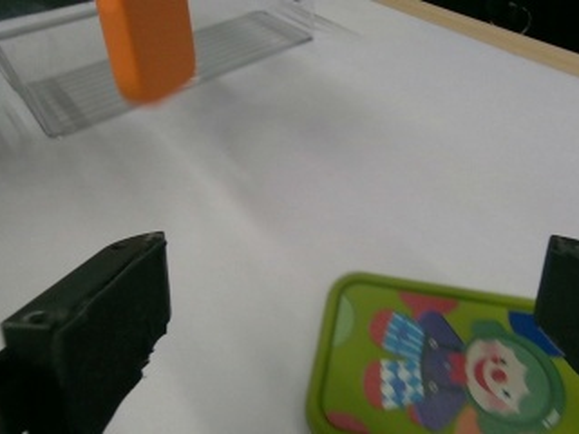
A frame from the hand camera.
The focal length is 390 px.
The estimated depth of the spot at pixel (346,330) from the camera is 16.7cm.
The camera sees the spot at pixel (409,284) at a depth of 17.8cm.
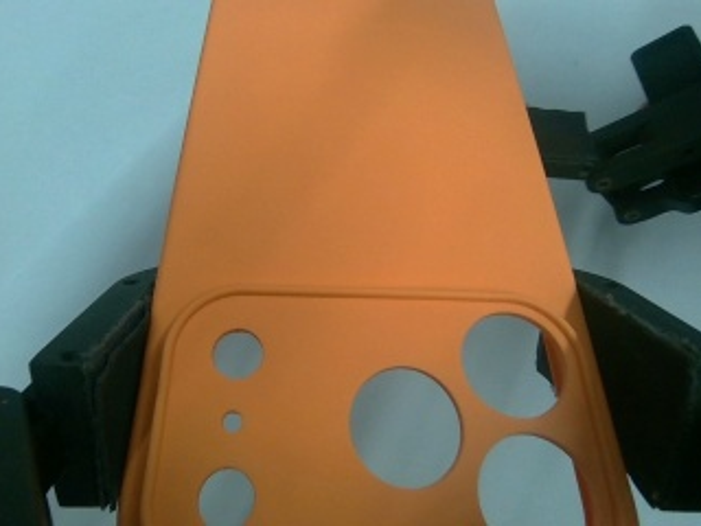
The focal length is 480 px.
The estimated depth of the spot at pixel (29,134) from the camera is 20.7cm.
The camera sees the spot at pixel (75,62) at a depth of 22.8cm.
